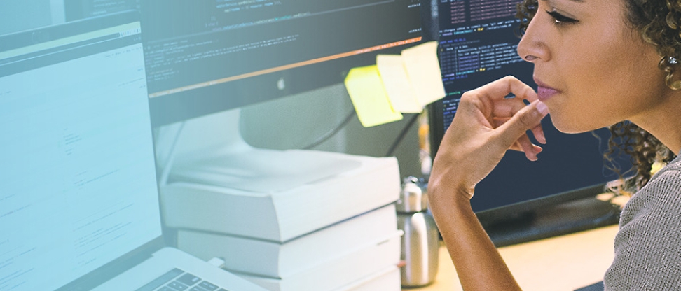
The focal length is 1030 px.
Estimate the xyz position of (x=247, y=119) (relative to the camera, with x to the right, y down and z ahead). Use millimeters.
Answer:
(-118, -33, 1344)

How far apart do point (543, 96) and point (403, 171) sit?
655 millimetres

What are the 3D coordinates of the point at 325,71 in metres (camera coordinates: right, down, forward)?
(-0.02, -0.09, 1.31)

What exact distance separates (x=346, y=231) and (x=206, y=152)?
0.64 feet

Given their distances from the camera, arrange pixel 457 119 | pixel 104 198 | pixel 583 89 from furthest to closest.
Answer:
pixel 457 119 > pixel 583 89 > pixel 104 198

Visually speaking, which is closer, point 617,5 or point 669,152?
point 617,5

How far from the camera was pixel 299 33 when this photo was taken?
1.24 m

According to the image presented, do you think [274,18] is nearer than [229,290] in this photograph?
No

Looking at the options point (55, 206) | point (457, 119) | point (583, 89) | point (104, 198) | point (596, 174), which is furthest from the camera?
point (596, 174)

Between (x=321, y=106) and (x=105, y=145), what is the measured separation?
0.67m

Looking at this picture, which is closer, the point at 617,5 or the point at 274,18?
the point at 617,5

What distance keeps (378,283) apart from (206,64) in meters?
0.39

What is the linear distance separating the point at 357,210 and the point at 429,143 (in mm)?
277

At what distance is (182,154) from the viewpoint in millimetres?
1237

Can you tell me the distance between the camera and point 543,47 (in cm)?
95

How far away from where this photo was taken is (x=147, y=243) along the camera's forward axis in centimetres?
90

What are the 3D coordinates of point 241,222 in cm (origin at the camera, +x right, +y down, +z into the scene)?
(-11, 9, 118)

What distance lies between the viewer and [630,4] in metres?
0.89

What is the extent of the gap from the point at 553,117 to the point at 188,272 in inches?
14.8

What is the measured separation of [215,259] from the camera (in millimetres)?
1104

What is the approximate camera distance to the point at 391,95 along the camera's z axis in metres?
1.43

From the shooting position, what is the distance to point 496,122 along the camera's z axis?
114 cm

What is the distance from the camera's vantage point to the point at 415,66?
4.76 ft
